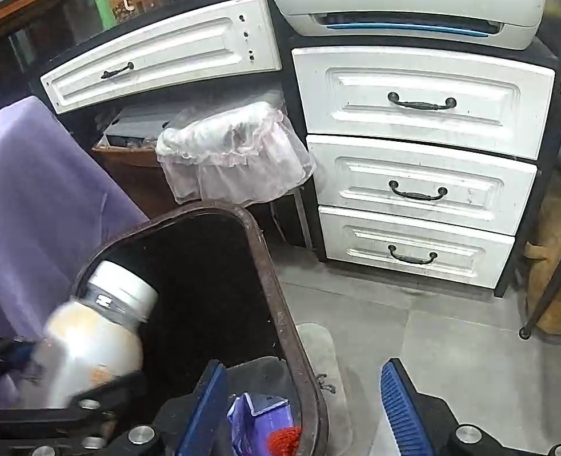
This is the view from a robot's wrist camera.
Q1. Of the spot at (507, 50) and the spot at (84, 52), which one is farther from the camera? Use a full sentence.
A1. For the spot at (84, 52) versus the spot at (507, 50), the deeper object is the spot at (84, 52).

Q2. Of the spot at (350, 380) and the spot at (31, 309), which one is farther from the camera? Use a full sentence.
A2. For the spot at (31, 309) versus the spot at (350, 380), the deeper object is the spot at (350, 380).

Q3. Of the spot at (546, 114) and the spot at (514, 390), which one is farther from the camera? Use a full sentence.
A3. For the spot at (514, 390) versus the spot at (546, 114), the deeper object is the spot at (514, 390).

